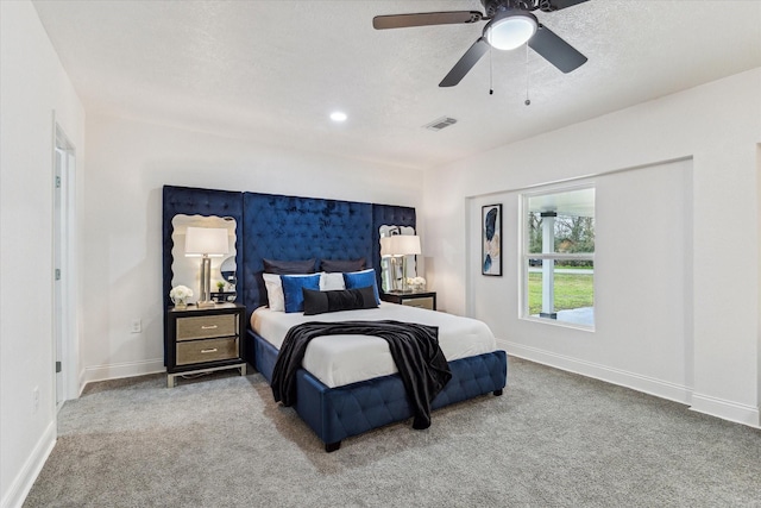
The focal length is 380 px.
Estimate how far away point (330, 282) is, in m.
4.406
